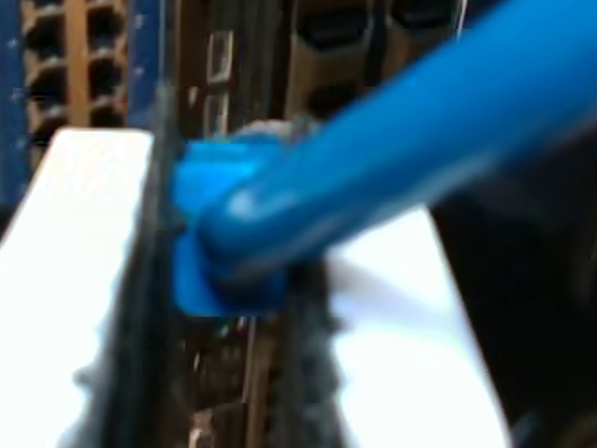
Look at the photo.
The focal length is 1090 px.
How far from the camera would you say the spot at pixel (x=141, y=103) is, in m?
0.290 m.
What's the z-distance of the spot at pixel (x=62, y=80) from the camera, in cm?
27.5 cm.
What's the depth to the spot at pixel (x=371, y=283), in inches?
3.4 in.
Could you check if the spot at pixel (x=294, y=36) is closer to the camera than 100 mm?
Nope.
